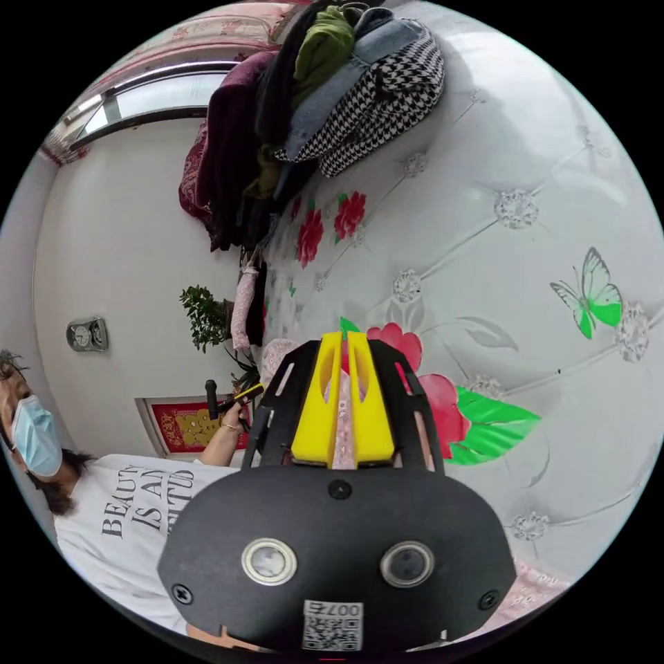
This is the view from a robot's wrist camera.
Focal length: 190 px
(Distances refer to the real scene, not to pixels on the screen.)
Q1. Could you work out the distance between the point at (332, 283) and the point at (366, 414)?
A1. roughly 21.8 centimeters

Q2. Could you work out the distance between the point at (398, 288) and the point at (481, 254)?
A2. roughly 7.4 centimeters

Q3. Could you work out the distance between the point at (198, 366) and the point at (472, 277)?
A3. roughly 152.6 centimeters

